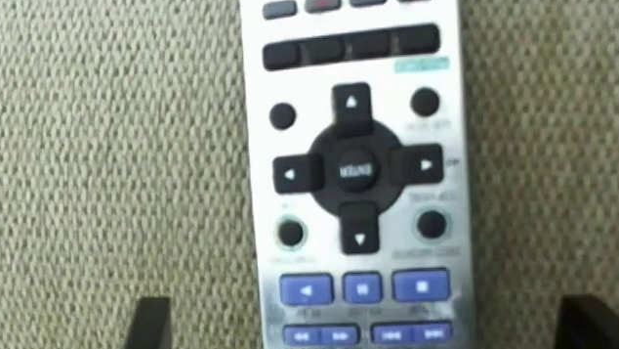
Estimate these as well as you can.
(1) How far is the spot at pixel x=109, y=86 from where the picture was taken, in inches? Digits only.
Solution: 8.0
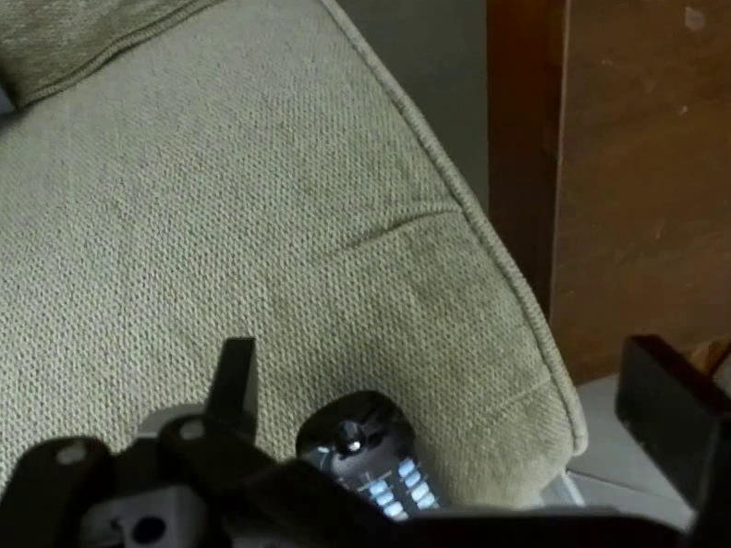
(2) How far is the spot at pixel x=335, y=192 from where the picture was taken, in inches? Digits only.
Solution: 13.3
